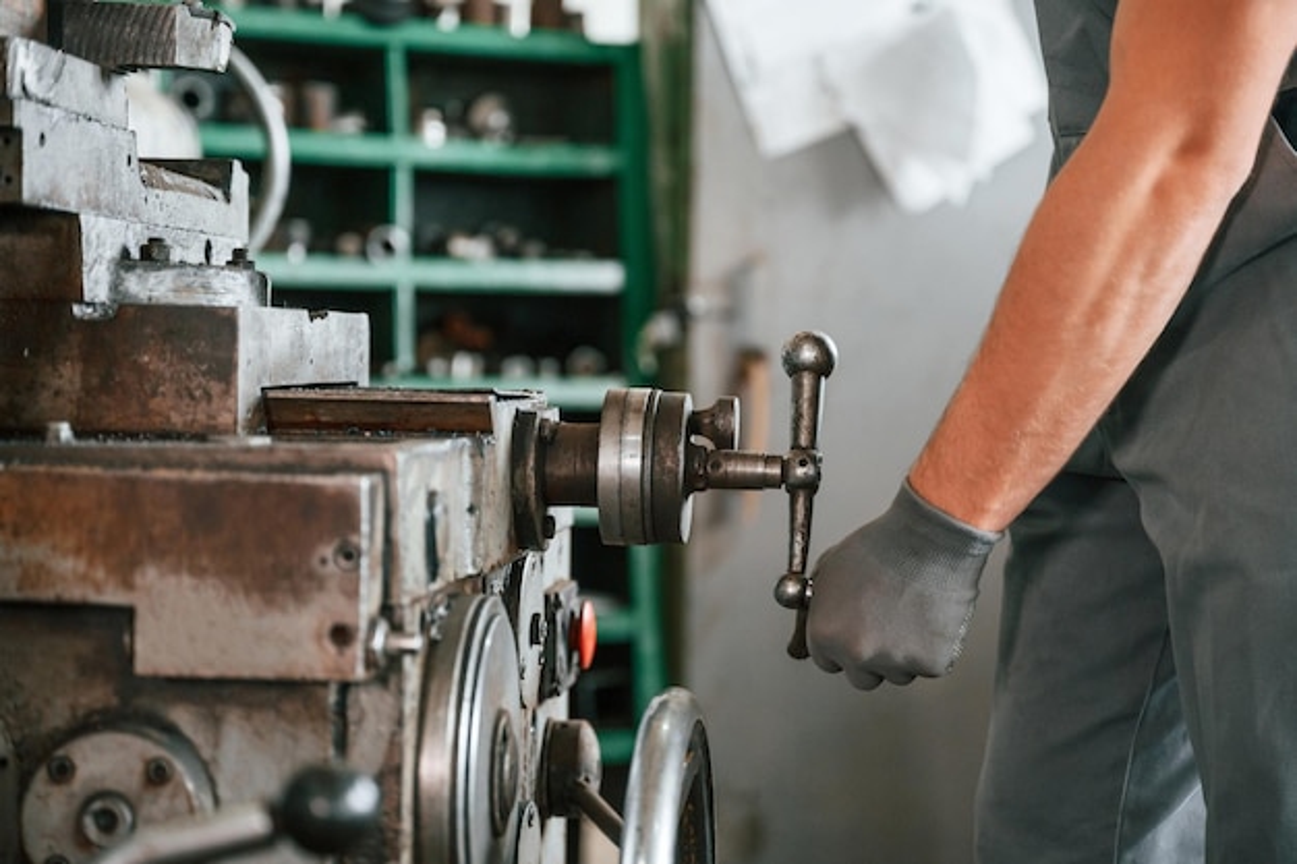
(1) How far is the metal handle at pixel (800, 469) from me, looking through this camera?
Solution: Around 1.30m.
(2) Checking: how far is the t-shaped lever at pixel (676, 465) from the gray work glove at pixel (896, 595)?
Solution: approx 0.14m
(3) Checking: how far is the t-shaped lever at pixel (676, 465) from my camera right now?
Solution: 1.32m or so.
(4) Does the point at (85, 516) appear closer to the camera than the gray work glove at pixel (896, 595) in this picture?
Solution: yep
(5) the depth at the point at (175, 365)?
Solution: That's 1.23m.
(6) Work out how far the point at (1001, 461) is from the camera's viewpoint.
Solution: I'd estimate 1.27m.
